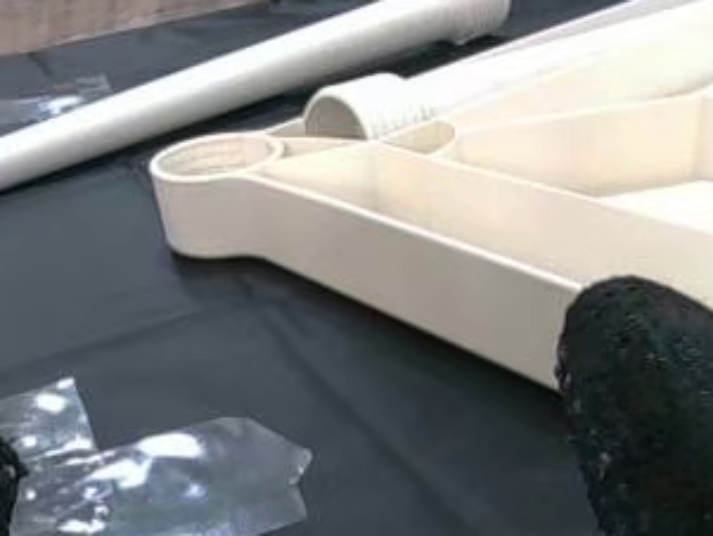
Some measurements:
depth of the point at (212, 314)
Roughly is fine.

I'd say 0.36 m.

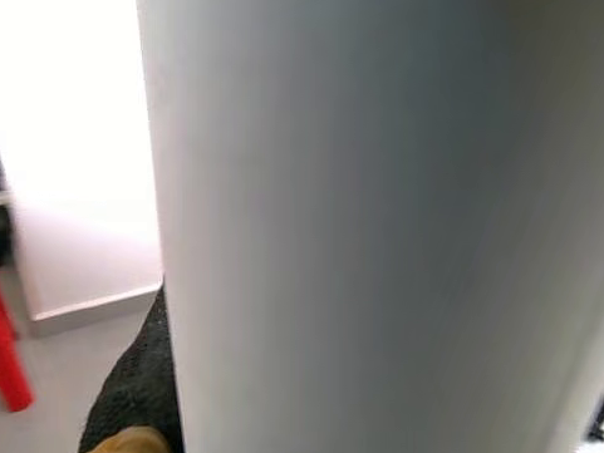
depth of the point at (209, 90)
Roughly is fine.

I'd say 0.05 m.

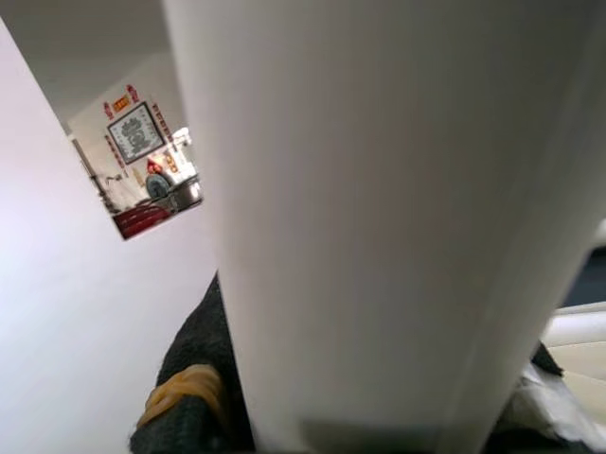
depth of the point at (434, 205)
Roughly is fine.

I'd say 0.04 m.

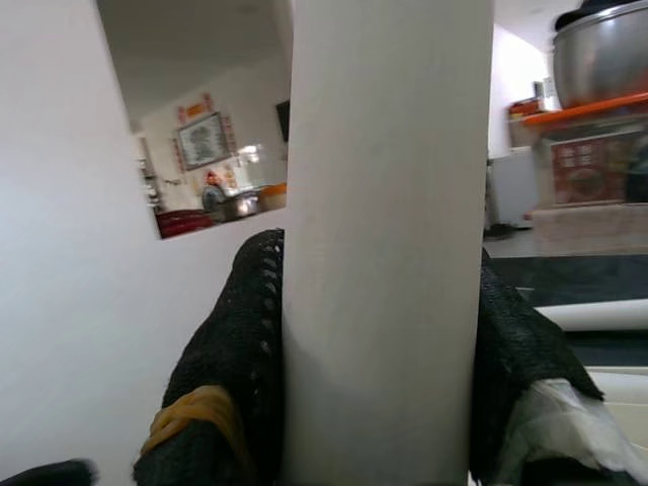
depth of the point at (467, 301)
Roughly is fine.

I'd say 0.06 m.

